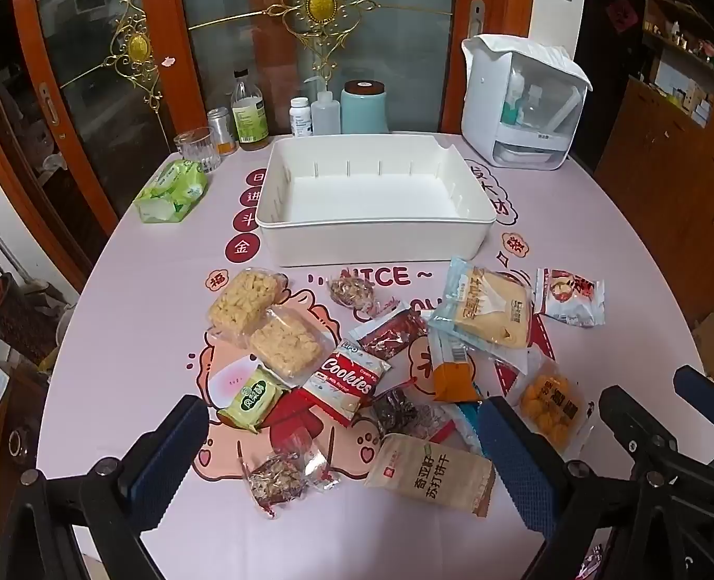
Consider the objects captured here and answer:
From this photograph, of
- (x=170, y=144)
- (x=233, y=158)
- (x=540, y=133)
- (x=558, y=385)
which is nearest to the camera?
(x=558, y=385)

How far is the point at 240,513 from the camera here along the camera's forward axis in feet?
0.807

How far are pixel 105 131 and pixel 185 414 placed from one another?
3.297 feet

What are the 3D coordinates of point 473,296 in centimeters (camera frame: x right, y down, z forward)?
(14.2, 0.6, 37.6)

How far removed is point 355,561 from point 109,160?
3.672 ft

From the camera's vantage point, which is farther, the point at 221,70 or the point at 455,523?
the point at 221,70

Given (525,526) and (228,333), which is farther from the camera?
(228,333)

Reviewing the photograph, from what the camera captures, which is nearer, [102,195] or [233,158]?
[233,158]

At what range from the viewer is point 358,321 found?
389mm

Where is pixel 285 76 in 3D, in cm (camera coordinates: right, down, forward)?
(-15.9, -50.7, 62.3)

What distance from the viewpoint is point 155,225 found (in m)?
0.509

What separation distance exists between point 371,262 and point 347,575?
0.383 meters

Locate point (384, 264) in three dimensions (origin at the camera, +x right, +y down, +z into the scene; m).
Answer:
(0.039, -0.036, 0.448)

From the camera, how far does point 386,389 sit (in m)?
0.337

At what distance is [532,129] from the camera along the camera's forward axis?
550mm

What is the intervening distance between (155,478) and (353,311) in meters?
0.340

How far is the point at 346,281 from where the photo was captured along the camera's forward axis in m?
0.389

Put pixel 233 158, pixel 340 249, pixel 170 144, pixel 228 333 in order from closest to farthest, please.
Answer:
pixel 228 333 → pixel 340 249 → pixel 233 158 → pixel 170 144

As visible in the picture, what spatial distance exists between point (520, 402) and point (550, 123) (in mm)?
606

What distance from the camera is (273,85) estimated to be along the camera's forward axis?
0.637 m

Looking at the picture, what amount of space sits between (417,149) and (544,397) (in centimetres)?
46.0

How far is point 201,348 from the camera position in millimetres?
359

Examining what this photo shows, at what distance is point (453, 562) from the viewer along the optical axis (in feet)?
0.716
